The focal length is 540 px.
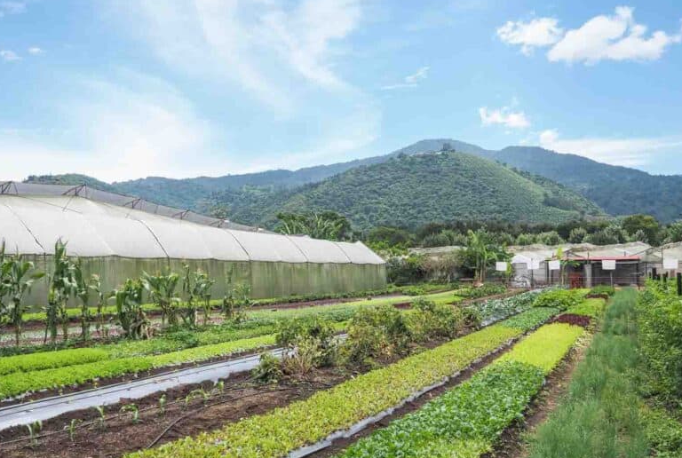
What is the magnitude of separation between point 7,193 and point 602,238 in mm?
75126

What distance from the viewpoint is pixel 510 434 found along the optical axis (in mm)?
7153

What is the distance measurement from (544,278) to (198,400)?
4879 centimetres

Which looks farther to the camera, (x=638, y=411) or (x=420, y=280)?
(x=420, y=280)

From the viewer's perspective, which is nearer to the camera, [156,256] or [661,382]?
[661,382]

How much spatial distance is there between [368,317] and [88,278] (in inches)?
557

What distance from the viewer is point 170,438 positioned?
6.62 meters

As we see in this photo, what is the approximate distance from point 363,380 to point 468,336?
21.3 ft

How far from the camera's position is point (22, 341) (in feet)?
47.0

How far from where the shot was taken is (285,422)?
22.4 ft

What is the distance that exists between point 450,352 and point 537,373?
108 inches

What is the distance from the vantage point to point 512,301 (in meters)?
27.6

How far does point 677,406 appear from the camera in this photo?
808 centimetres

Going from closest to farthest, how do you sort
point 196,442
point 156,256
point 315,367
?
1. point 196,442
2. point 315,367
3. point 156,256

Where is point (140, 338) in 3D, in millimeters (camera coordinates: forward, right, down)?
(14807, -5506, 3020)

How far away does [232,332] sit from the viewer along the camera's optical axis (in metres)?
16.1

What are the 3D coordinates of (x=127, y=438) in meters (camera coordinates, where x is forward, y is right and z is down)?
(6.57, -2.61, 2.56)

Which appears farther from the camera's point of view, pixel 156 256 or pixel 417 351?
pixel 156 256

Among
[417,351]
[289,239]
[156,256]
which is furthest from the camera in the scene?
[289,239]

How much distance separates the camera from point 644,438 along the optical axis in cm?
597

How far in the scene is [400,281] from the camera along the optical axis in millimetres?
51651

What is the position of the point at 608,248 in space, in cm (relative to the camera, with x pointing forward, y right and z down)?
(5539, 2773, 208)

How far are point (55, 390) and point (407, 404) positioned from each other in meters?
5.86
